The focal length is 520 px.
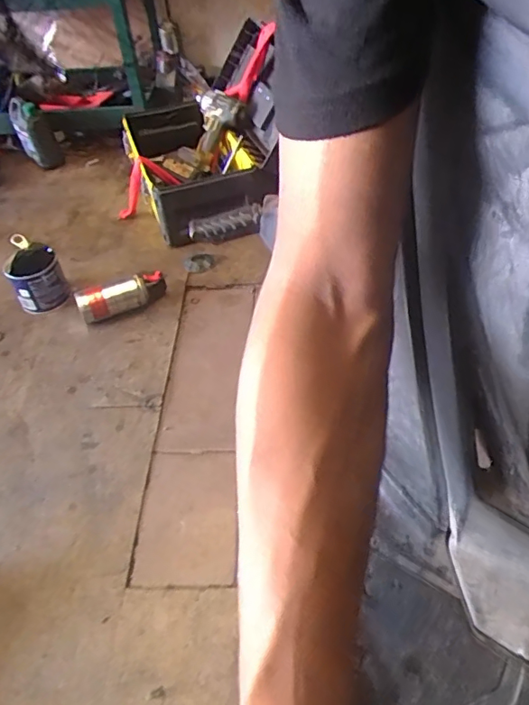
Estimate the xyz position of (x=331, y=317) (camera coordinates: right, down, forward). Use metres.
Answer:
(0.032, -0.017, 0.245)

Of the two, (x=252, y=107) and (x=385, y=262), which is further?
(x=252, y=107)

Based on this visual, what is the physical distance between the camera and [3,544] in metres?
0.768

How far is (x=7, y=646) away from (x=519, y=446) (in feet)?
2.262

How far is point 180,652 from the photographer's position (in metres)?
0.632

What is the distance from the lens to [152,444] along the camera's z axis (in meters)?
0.854

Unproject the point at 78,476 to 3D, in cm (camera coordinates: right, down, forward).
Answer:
(-29.9, 20.0, 83.2)

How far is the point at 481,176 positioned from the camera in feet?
0.768

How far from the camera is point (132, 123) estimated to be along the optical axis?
1.355m

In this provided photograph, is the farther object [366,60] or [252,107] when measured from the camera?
[252,107]

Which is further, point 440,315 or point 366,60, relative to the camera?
point 440,315

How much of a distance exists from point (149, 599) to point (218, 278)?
0.665m

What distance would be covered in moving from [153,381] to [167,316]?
0.540 feet

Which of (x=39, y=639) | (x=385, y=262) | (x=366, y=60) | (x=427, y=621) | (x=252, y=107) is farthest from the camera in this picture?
(x=252, y=107)

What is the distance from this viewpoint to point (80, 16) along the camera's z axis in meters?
1.729

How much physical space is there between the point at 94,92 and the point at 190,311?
1.072 m

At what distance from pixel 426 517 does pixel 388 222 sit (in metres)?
0.245

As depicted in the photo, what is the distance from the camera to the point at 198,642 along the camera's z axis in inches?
25.06

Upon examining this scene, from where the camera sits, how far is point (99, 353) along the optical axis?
101.1 cm

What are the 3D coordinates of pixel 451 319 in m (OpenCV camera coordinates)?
(0.102, -0.018, 0.282)

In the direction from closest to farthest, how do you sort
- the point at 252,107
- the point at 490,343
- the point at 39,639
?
1. the point at 490,343
2. the point at 39,639
3. the point at 252,107

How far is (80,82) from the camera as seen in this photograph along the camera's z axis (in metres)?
1.680

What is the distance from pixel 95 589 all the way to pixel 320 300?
0.626 metres
